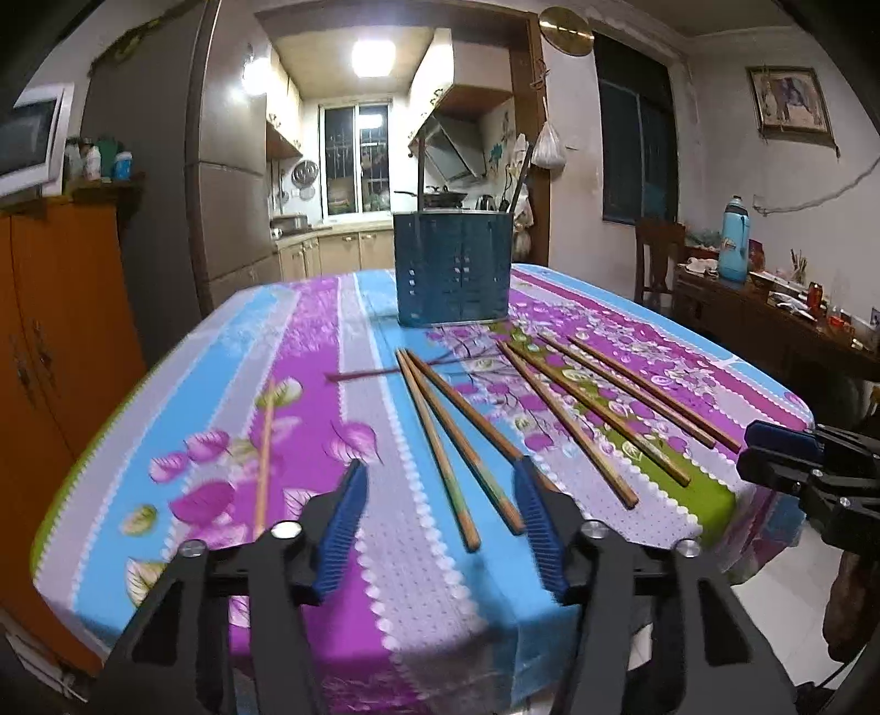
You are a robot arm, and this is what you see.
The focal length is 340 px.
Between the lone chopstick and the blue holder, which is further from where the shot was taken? blue holder
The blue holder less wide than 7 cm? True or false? False.
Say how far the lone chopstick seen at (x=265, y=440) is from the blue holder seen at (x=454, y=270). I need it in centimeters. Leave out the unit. 28.1
